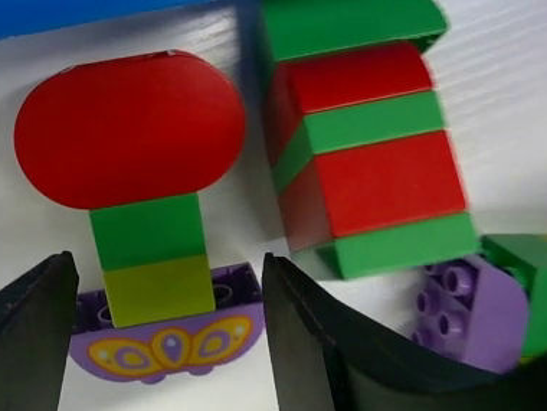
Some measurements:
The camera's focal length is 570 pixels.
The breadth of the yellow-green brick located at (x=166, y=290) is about 18 millimetres.
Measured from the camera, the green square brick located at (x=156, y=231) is 163 millimetres away.
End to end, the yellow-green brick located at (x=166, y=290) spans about 31 millimetres.
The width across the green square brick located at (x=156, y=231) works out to 18 millimetres.
